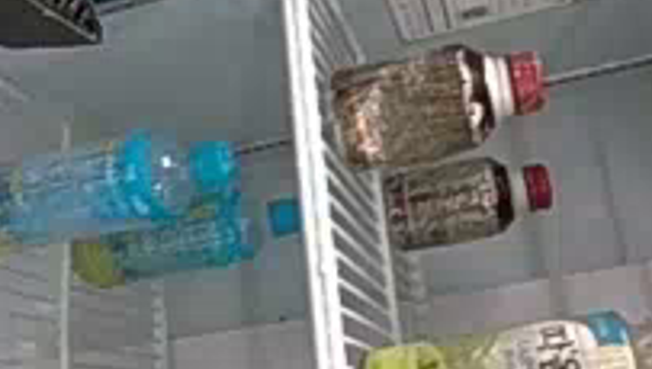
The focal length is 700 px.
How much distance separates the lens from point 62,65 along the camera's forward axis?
0.581 m

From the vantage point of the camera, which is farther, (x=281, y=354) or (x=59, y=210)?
(x=281, y=354)

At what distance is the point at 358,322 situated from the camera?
0.429m

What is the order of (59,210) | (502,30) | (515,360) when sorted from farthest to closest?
(502,30), (59,210), (515,360)

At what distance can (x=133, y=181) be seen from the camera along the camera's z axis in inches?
17.82

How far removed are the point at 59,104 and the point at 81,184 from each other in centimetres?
20.5

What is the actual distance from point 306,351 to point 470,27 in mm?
352

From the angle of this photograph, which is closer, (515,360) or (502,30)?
(515,360)

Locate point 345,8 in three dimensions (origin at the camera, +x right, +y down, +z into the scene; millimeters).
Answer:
(15, -135, 548)

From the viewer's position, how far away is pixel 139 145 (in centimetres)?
46.0

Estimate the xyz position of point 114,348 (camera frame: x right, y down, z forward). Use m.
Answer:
(-0.204, 0.158, 0.669)

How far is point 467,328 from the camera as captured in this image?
661 millimetres

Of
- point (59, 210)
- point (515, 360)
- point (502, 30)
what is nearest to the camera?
point (515, 360)

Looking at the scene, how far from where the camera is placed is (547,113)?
0.715 meters

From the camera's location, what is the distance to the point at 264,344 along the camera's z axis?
0.718m

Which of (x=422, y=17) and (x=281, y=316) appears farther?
(x=281, y=316)

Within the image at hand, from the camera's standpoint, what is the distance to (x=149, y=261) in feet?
1.973

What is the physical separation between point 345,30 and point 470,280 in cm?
28.2

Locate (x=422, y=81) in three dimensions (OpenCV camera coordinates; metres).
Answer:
(0.057, -0.060, 0.414)

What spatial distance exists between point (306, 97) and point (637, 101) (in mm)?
432

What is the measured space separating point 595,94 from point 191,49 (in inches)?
15.82

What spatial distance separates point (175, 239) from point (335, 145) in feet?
0.691

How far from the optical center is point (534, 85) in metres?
0.412
